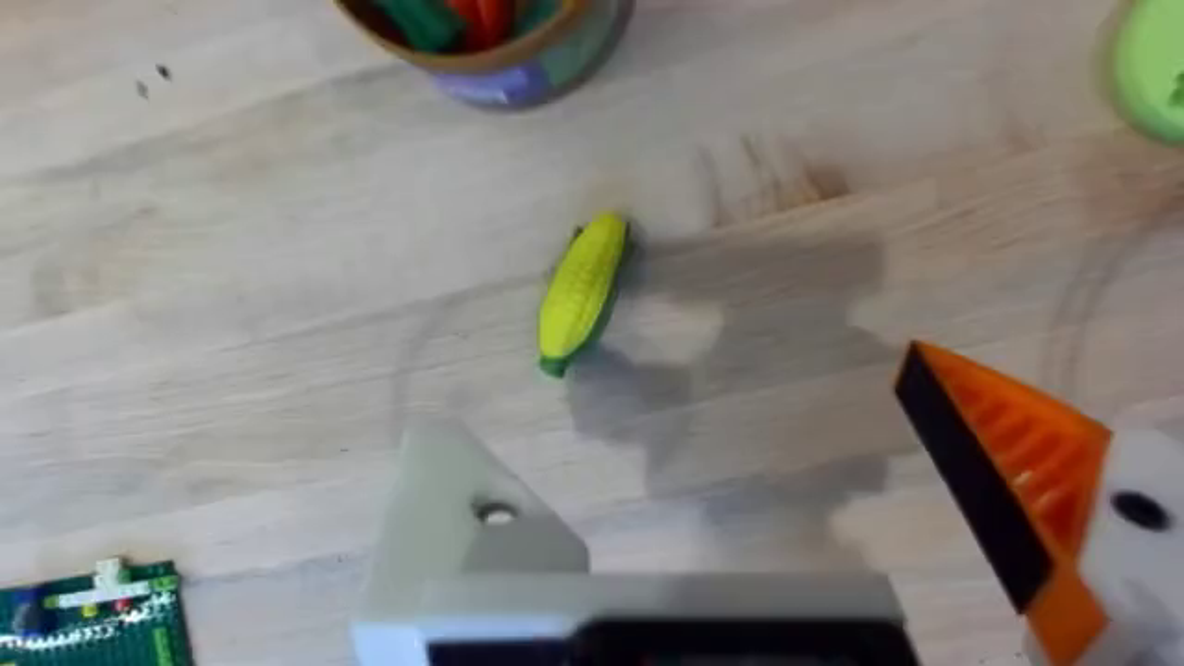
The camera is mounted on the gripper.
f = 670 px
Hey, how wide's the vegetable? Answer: 0.04 m
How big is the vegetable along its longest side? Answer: 0.09 m
